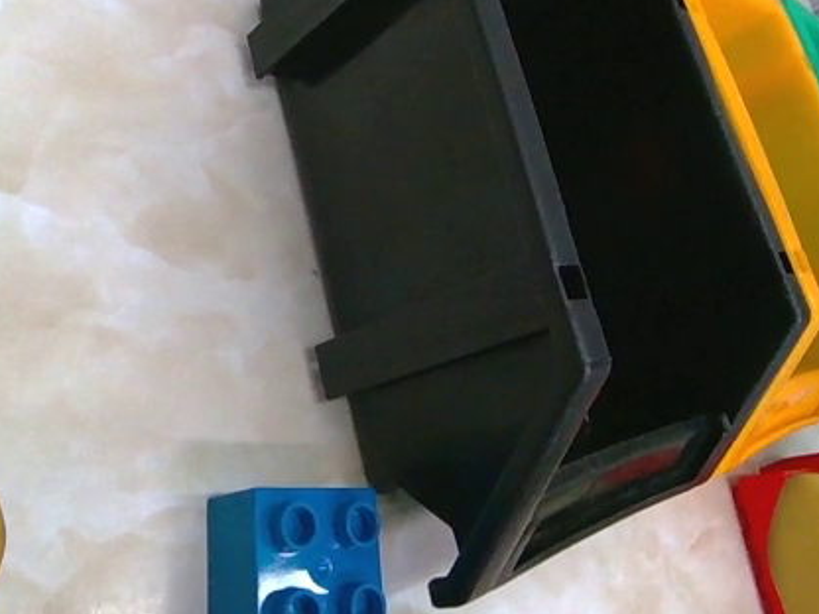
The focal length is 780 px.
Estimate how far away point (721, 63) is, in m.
0.246
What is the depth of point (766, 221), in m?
0.224
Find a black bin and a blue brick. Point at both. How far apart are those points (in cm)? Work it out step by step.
Black bin: pixel (564, 298), depth ≈ 14.2 cm
Blue brick: pixel (298, 605), depth ≈ 15.0 cm
Gap across the image ≈ 7.8 cm
Depth gap = 15.0 − 14.2 = 0.8 cm
Total distance = √(gap across the image² + depth gap²) = √(7.8² + 0.8²) = 7.8 cm
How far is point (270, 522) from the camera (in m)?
0.152
